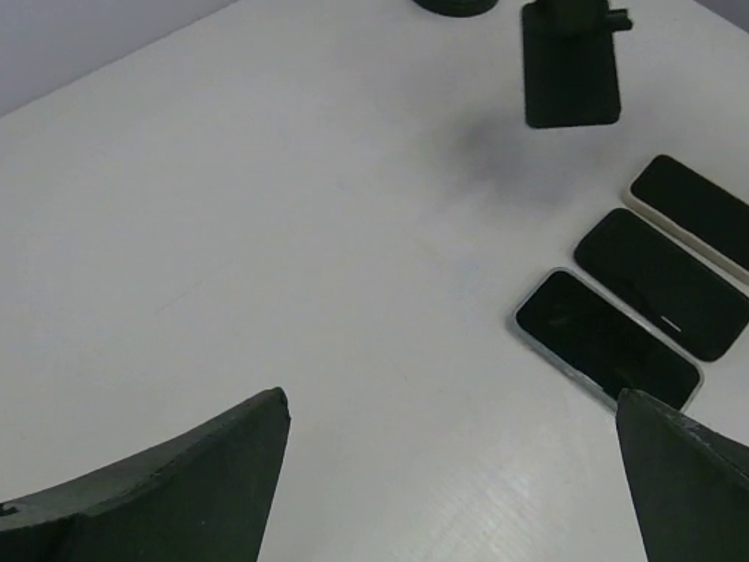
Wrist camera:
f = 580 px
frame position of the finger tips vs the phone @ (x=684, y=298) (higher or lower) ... lower
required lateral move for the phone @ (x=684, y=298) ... right
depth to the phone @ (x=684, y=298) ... 48 centimeters
